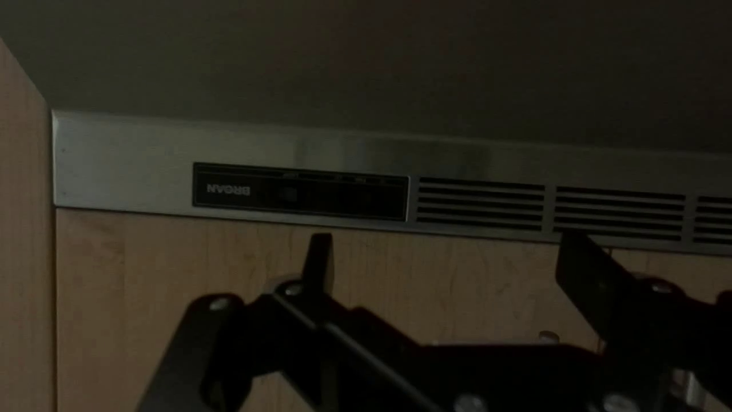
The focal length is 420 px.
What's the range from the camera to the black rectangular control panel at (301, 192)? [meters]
That's 0.278m.

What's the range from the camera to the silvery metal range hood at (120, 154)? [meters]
That's 0.280m.

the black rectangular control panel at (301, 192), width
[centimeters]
My estimate is 2.9cm.

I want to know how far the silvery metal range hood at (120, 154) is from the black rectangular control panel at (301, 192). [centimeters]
Best guess: 12.4cm.

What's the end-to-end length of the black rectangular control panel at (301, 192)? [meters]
0.143m or so.

